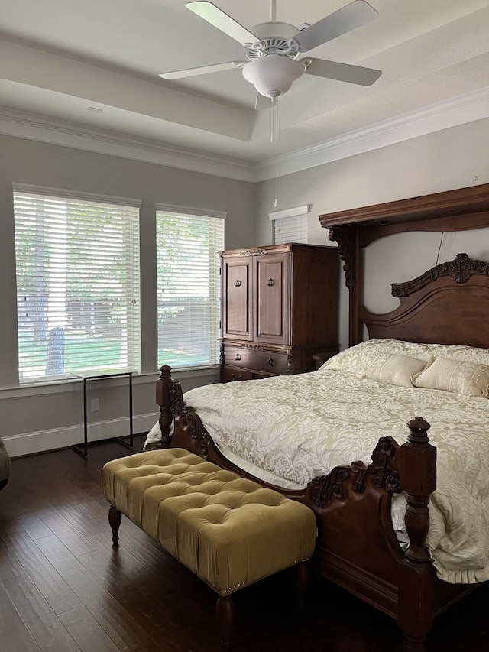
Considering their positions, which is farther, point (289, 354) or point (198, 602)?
point (289, 354)

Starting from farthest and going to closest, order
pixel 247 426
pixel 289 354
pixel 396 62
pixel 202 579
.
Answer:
pixel 289 354, pixel 396 62, pixel 247 426, pixel 202 579

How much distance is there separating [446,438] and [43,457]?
3.40 m

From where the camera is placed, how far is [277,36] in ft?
7.39

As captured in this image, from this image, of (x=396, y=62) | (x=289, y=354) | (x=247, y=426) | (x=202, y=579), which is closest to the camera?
(x=202, y=579)

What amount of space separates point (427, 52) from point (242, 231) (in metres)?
2.81

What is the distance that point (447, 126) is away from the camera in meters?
3.86

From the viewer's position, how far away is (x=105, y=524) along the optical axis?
3.01 m

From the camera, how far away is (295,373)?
4449 mm

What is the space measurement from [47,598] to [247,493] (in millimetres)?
1019

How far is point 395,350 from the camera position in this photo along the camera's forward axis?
12.6ft

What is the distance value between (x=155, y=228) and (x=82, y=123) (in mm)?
1133

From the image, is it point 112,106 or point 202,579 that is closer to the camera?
point 202,579

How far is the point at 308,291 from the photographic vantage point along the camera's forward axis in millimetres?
4547

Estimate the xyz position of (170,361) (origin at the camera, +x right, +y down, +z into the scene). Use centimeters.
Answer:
(-76, 36, 520)

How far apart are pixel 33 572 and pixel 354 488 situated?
1.66 meters

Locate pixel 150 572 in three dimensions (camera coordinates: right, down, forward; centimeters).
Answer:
(-47, 122, 249)

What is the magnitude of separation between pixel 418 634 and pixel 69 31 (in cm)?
385

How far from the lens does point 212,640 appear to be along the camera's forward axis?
199 centimetres

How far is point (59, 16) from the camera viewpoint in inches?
124

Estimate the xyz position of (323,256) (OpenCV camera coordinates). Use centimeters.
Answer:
(73, -65, 465)

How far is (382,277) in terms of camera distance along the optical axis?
443 centimetres

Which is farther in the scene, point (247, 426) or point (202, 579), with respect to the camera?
point (247, 426)
